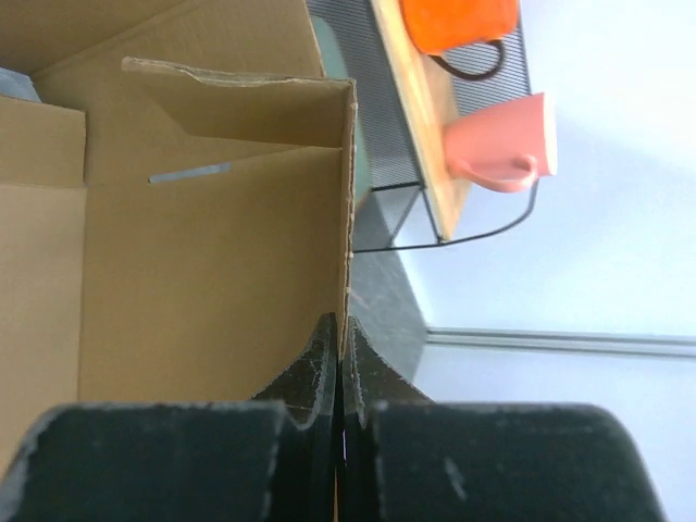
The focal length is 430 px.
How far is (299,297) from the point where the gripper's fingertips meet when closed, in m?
0.031

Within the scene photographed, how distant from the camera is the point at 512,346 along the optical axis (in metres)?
0.794

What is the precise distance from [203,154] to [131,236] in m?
0.067

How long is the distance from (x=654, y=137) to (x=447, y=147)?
0.263m

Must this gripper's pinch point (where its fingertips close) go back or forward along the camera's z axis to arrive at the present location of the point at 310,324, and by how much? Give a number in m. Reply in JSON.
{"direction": "forward", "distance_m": 0.024}

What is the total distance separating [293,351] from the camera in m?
0.177

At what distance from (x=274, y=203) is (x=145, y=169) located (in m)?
0.080

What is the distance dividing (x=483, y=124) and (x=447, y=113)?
0.194 ft

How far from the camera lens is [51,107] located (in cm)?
21.2

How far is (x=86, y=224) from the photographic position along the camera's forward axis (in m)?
0.239

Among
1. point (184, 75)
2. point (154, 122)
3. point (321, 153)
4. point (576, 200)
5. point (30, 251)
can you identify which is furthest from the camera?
point (576, 200)

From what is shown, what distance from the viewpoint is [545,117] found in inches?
15.44

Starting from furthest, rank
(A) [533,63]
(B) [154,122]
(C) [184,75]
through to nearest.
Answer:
(A) [533,63], (B) [154,122], (C) [184,75]

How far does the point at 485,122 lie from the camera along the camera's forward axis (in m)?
0.429

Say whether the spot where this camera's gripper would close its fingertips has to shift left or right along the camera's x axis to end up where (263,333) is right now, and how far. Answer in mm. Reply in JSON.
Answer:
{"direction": "left", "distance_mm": 33}

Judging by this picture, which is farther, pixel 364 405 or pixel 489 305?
pixel 489 305

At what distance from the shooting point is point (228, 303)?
189 mm

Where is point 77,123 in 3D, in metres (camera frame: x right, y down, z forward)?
(-0.140, -0.073, 0.220)

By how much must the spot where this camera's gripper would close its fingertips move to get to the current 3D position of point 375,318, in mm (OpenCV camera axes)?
(48, 66, 512)

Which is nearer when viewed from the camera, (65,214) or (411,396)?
(411,396)

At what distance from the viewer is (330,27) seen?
499mm

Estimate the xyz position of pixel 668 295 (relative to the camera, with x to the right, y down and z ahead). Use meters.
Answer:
(0.482, 0.050, 0.630)

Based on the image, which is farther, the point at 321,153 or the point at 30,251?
the point at 30,251

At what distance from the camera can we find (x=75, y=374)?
0.240m

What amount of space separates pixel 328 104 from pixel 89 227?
183 mm

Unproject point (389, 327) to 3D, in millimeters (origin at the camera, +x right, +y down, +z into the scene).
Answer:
(72, 108, 701)

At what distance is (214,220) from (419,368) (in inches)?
27.49
